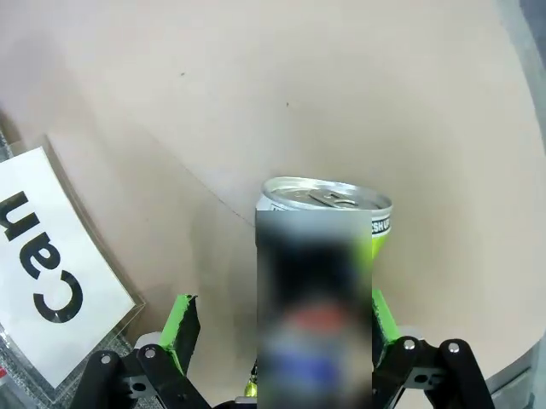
**Question:** Is the spot at [107, 150] nearer the camera than the dark can near [320, 281] is?
**Answer:** nope

**Question:** Estimate how far from the lens the spot at [304, 264] is.
**Answer:** around 3.8 in

**Question:** Report the depth value at the spot at [375, 146].
**Answer:** around 5.7 in

**Question:** Camera distance of the spot at [531, 296]?
**Answer:** around 6.9 in

**Question:** From this vantage point, how far off is the spot at [352, 61]?
**Answer:** around 5.3 in

**Question:** The spot at [36, 182] is how far from the dark can near [320, 281]?
**Answer:** around 6.0 in

**Question:** Tell me how far it is between the spot at [531, 296] and the spot at [107, 150].
**Answer:** around 12.3 in

